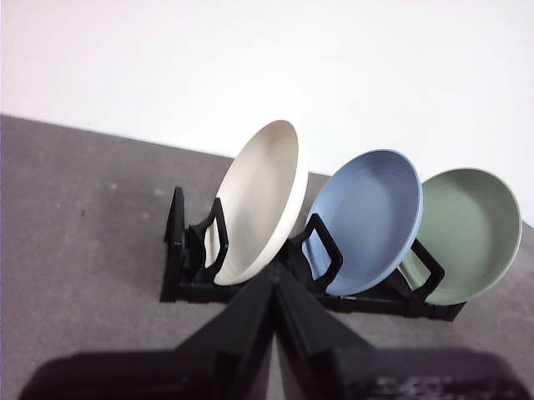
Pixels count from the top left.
The lateral correction needed for the plate rack at <188, 280> is to the left.
According to the wrist camera, the plate rack at <188, 280> sits relative to the claw's center line at 15.4 centimetres down.
